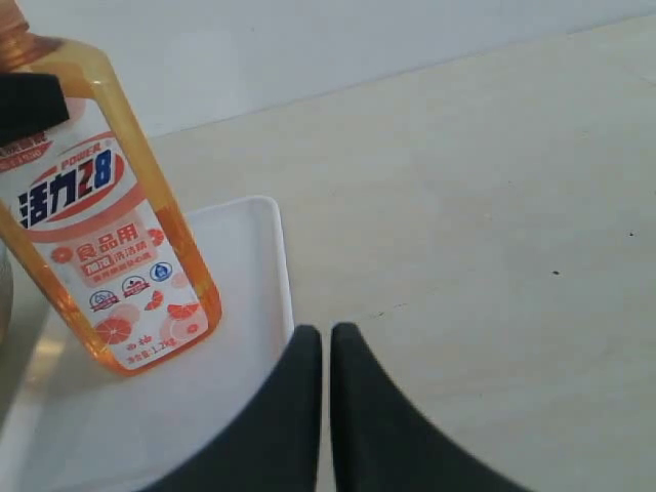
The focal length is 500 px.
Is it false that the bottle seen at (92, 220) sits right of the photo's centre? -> yes
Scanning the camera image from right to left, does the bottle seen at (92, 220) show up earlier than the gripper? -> no
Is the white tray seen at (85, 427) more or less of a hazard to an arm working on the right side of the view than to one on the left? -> less
